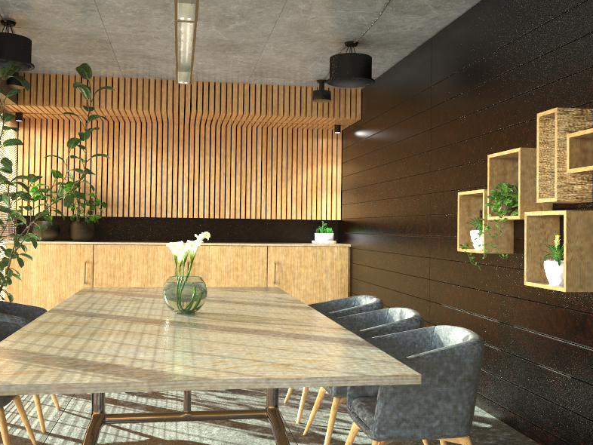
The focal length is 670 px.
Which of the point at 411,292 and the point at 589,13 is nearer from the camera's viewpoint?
the point at 589,13

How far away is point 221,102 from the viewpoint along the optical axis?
9.15 m

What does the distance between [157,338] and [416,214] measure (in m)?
4.35

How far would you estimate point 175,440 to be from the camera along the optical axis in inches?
186

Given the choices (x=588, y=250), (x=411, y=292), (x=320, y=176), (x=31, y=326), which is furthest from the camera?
(x=320, y=176)

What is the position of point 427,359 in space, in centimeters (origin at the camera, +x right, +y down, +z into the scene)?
(67, 70, 345)

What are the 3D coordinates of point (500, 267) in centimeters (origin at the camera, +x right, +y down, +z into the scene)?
(163, 36, 535)

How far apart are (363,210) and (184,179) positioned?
2810 mm

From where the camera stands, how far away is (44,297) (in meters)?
9.24

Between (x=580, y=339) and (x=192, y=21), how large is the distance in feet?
10.7

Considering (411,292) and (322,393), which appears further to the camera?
(411,292)

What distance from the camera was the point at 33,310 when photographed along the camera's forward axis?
17.8 feet

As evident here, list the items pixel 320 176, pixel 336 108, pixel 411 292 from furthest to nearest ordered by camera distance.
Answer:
pixel 320 176
pixel 336 108
pixel 411 292

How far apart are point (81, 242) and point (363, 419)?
662cm

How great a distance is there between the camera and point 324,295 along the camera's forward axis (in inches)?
391

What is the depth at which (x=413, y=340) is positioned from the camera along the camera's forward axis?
406 cm

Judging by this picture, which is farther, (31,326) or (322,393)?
(322,393)

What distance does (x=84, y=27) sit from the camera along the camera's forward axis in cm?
669

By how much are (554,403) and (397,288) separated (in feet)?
11.0

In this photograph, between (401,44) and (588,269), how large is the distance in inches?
152

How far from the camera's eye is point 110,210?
32.8 ft

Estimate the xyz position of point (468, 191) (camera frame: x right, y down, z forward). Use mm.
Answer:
(1385, -246, 5381)

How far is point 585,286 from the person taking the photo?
4051 mm
